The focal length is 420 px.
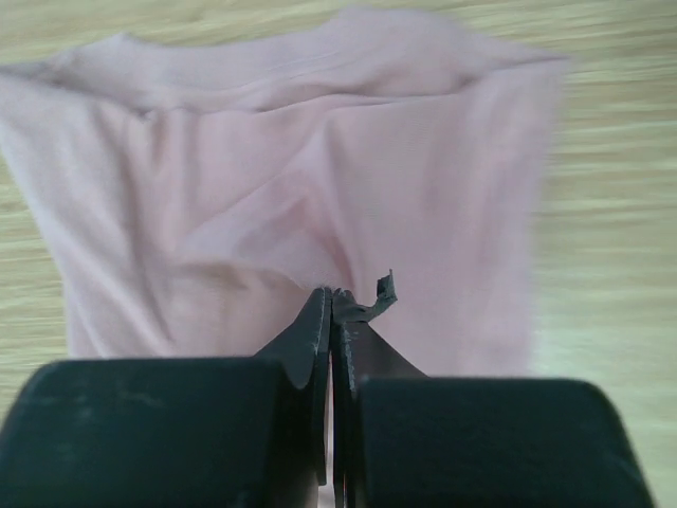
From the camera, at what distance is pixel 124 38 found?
0.226 m

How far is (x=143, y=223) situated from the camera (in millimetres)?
218

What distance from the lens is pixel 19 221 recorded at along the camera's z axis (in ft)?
0.780

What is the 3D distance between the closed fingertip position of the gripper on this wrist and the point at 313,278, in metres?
0.057

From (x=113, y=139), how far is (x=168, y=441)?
8.82 inches

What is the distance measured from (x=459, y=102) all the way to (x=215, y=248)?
142mm

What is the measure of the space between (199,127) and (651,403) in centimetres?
26.1

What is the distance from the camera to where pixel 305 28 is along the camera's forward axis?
218 millimetres

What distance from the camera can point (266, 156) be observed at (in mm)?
211

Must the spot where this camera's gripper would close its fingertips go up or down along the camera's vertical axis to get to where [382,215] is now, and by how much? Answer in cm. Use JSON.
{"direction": "up", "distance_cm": 3.7}

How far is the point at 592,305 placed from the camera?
20.0cm

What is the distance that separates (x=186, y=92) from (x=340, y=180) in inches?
3.72

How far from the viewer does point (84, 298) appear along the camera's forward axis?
224 millimetres

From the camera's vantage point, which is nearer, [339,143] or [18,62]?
[339,143]

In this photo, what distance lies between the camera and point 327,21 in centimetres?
21.4

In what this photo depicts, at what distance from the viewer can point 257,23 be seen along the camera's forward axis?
222 mm

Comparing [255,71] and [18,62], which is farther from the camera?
[18,62]

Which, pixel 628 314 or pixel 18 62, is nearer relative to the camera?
pixel 628 314

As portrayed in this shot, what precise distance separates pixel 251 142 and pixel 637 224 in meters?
0.194

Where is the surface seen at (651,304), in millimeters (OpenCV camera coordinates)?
(149, 24, 197)

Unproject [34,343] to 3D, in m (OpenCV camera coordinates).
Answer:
(-0.175, 0.052, 0.235)

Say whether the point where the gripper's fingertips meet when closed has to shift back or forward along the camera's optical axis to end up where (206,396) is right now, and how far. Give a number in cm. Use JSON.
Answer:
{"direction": "back", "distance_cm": 11.6}

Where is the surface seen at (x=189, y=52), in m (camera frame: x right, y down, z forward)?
(-0.081, -0.108, 0.221)

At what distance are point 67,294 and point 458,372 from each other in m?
0.218

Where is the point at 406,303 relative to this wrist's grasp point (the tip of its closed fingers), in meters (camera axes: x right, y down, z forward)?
(0.036, 0.007, 0.055)
